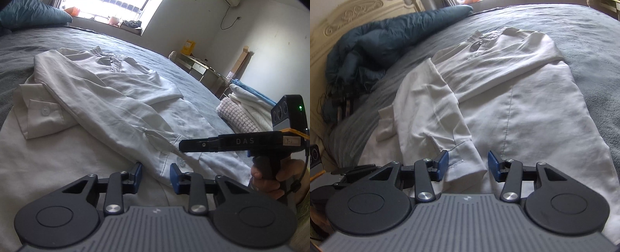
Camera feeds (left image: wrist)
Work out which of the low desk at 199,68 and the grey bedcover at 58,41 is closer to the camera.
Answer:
Looks like the grey bedcover.
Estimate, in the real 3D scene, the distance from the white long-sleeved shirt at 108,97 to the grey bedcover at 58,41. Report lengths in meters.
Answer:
Roughly 0.571 m.
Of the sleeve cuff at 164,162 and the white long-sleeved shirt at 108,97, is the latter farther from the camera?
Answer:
Yes.
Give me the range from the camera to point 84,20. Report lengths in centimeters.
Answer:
Maybe 141.5 cm.
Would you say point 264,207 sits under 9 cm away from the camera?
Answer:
Yes.
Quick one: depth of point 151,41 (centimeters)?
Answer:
It's about 197.3 cm away.
